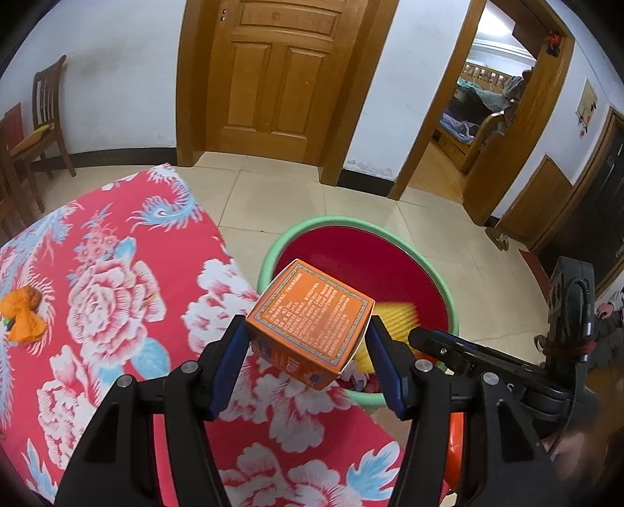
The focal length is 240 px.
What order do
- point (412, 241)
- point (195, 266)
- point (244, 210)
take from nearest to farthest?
point (195, 266)
point (244, 210)
point (412, 241)

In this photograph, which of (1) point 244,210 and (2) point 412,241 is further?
(2) point 412,241

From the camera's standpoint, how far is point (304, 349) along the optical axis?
95 mm

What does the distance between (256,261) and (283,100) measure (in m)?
0.963

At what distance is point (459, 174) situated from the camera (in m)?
2.411

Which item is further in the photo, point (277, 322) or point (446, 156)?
point (446, 156)

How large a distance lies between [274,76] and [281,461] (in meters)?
1.499

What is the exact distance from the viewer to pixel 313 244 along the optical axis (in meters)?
0.324

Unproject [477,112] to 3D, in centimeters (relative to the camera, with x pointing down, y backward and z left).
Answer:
(-238.0, -265.0, -273.3)

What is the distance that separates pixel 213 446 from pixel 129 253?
200mm

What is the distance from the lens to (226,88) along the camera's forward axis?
1.076 m

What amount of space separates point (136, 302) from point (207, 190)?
1.116 m

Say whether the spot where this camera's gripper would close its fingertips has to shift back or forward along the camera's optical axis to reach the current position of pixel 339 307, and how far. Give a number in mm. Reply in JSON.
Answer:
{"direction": "back", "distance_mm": 19}

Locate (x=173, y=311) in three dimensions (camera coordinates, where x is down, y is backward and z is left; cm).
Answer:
(4.5, -17.8, 11.7)

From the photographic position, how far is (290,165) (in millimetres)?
1454

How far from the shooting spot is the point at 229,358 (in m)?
0.084

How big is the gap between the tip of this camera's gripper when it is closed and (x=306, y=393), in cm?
7.5

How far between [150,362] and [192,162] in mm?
1410

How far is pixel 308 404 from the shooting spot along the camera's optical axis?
15.7 centimetres

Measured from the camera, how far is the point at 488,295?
112.8 centimetres

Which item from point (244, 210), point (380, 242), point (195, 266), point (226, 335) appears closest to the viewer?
point (226, 335)

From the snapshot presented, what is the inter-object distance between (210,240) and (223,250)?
0.068ft

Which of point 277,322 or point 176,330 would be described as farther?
point 176,330

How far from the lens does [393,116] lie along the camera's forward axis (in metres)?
1.058

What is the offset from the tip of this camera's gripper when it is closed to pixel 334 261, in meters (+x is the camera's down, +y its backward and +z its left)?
(-0.031, -0.241, -0.038)

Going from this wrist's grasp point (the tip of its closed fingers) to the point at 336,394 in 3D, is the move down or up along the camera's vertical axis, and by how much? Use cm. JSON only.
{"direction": "down", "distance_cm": 7.2}

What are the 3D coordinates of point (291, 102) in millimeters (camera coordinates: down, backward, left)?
(-910, -1182, 109)
